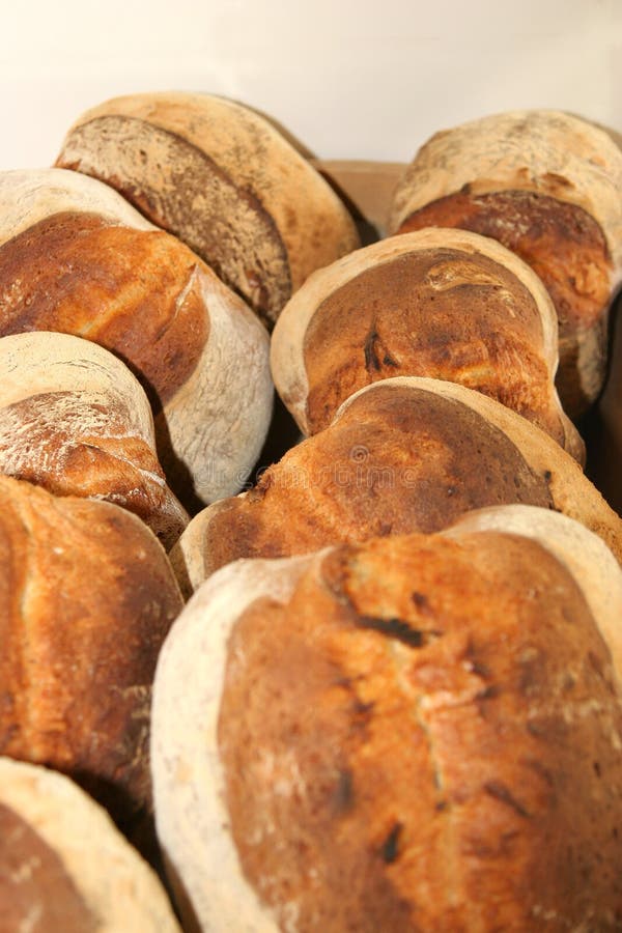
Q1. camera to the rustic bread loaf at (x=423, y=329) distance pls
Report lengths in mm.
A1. 839 mm

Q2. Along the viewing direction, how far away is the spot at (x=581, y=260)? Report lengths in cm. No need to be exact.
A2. 100 cm

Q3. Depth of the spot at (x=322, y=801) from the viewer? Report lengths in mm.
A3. 584 mm

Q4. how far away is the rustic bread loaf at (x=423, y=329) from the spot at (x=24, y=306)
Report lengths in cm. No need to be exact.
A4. 25 cm

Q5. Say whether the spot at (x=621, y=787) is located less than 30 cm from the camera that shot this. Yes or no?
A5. no

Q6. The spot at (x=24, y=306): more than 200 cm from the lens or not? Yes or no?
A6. no

